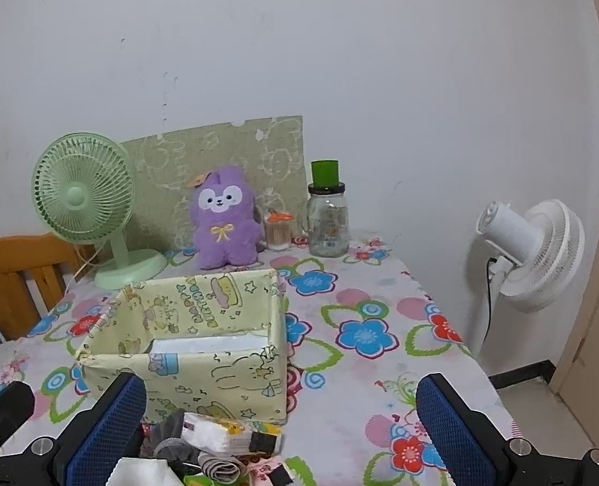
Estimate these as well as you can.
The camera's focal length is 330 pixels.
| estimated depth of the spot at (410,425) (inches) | 11 |
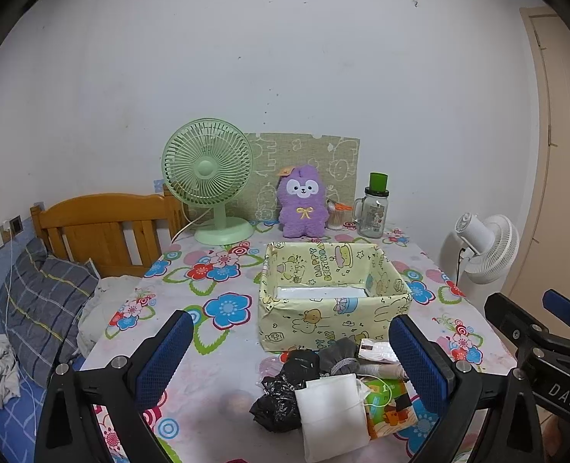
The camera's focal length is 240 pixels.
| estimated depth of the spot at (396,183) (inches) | 29 |
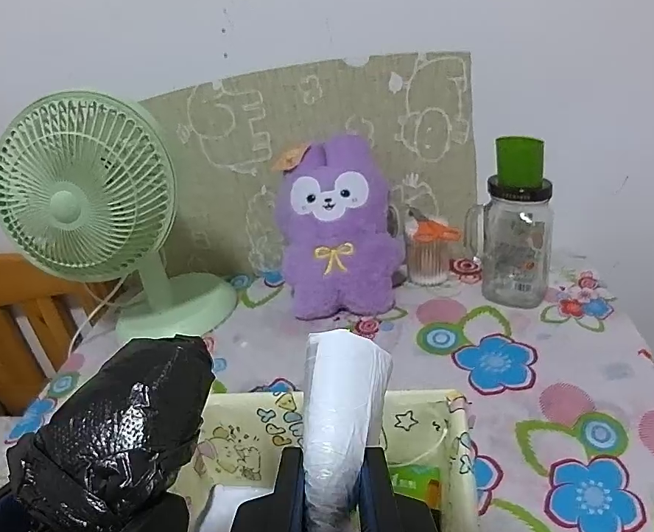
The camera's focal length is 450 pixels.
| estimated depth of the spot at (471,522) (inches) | 7 |
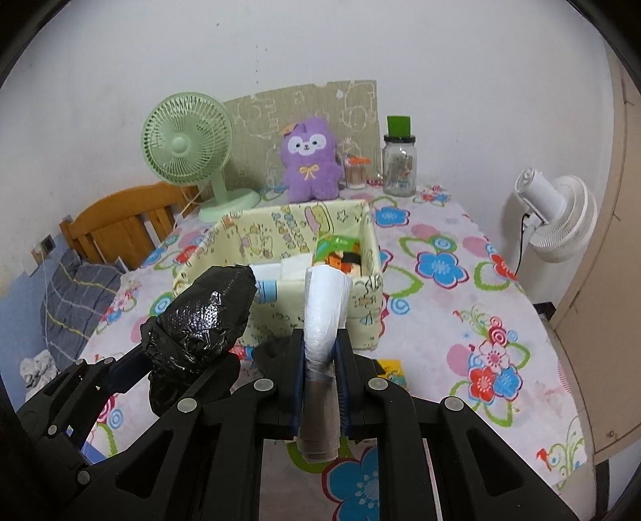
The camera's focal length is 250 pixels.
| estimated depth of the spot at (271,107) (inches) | 21 |
